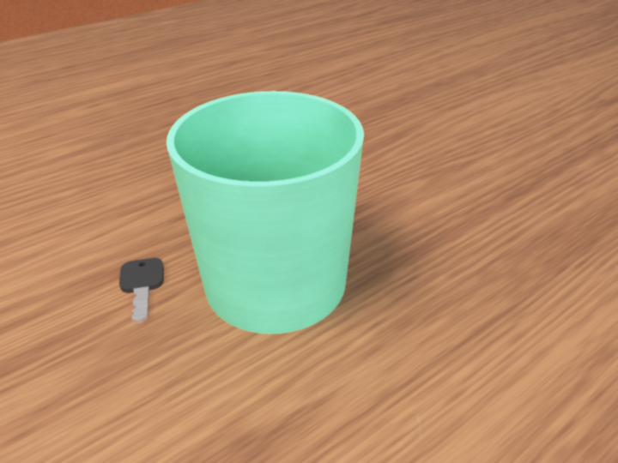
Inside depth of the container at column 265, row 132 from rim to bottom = 9 cm
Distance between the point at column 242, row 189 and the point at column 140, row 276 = 12 cm
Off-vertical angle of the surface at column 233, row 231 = 3°
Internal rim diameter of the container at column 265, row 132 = 8 cm
